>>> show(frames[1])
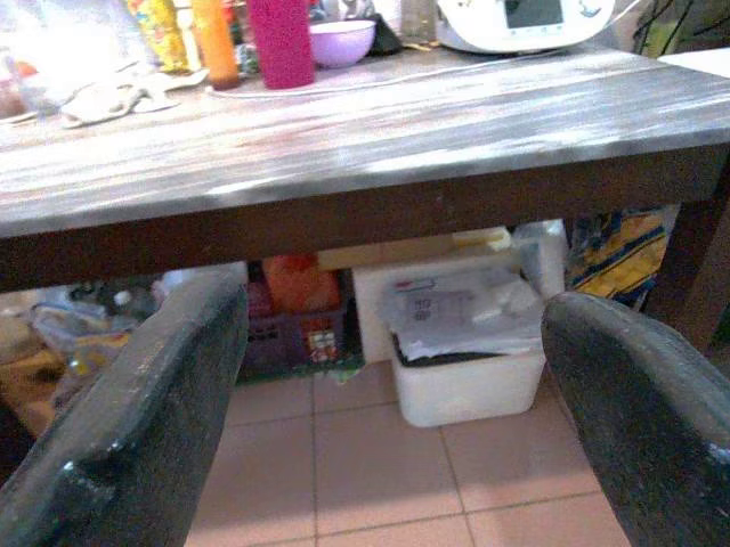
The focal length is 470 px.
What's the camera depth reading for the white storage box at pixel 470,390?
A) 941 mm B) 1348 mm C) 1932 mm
A)
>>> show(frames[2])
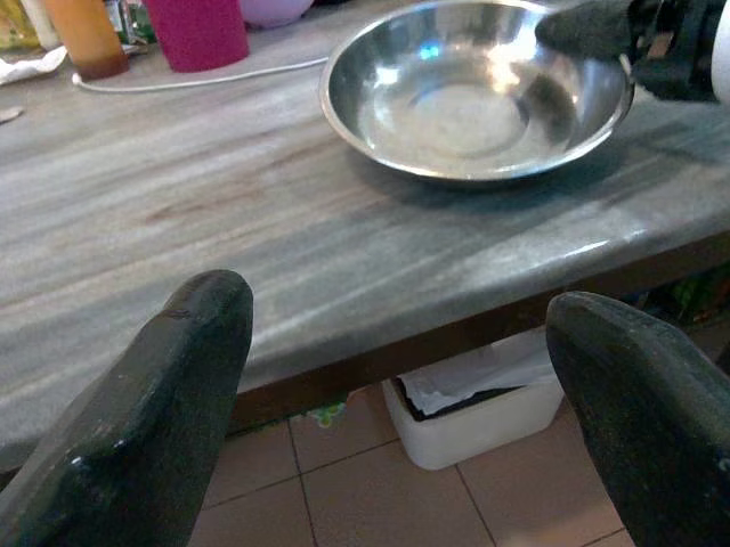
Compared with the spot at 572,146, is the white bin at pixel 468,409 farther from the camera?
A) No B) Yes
B)
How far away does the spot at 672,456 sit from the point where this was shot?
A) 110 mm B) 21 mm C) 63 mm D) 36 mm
C)
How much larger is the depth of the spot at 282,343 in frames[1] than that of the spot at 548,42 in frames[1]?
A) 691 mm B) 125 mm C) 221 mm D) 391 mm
D)
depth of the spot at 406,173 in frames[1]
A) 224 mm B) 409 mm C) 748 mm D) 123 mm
B)
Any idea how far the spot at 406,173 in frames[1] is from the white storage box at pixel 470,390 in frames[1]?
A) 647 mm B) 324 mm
A)
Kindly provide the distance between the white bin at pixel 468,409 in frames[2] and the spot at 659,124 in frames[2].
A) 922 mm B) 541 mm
B)
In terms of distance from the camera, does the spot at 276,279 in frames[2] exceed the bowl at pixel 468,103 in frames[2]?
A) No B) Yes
A)
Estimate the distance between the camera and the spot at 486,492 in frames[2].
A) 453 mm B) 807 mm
B)
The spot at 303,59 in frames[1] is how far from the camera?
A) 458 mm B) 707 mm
B)
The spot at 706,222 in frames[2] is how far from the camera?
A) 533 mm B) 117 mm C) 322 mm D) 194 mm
D)
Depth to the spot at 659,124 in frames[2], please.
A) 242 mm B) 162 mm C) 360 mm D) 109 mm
A)
